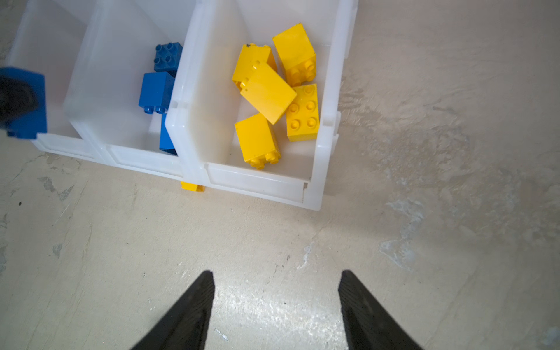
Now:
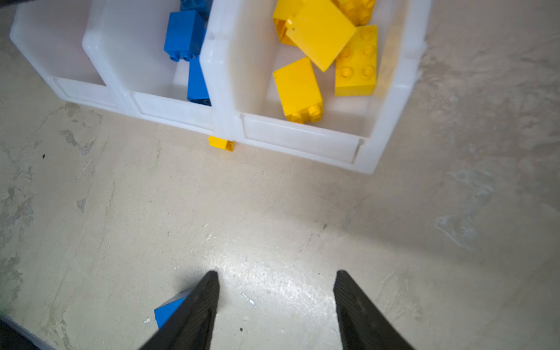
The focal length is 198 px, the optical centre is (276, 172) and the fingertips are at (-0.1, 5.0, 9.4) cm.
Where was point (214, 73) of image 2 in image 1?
[178, 134]
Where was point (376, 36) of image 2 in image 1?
[316, 94]
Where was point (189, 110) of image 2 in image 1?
[161, 160]
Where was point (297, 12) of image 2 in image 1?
[249, 77]
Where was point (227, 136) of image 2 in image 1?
[195, 182]
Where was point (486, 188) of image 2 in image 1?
[417, 215]
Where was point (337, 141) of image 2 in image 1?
[287, 184]
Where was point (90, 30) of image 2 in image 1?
[69, 95]
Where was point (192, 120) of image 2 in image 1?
[164, 169]
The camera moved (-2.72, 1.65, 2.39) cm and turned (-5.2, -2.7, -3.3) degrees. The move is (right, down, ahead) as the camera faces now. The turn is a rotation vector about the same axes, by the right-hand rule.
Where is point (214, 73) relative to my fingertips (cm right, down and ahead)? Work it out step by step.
In image 1: (178, 134)
Lens distortion: small, but non-square pixels can throw off triangulation
Estimated depth ≈ 13.6 cm
Right of the camera ≈ -4.3 cm
Down from the camera ≈ -6.3 cm
From the fingertips = (right, down, depth) - fingertips = (-4.3, -6.3, 13.6) - (-0.1, 5.0, 9.4) = (-4.2, -11.3, 4.2) cm
Would the fingertips close on that exact spot? no
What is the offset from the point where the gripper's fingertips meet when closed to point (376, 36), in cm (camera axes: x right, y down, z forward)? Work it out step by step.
In image 1: (316, 94)
Lens distortion: small
Without the rotation = (316, 94) rotated by (5.2, 2.7, 3.3) degrees = (333, 74)
Shift in x = 333 - 376 = -43 px
Pixels from centre = 333 - 276 = 57 px
Depth = (focal length × move right - pixels from centre × move ahead) / shift = (198 × (-2.72) - 57 × 2.39) / (-43) = (-538.56 - 136.23) / (-43) = -674.79 / (-43) = 15.7 cm
Right of the camera ≈ 7.9 cm
Down from the camera ≈ -10.1 cm
From the fingertips = (right, down, depth) - fingertips = (7.9, -10.1, 15.7) - (-0.1, 5.0, 9.4) = (8.0, -15.1, 6.3) cm
Would the fingertips close on that exact spot? no
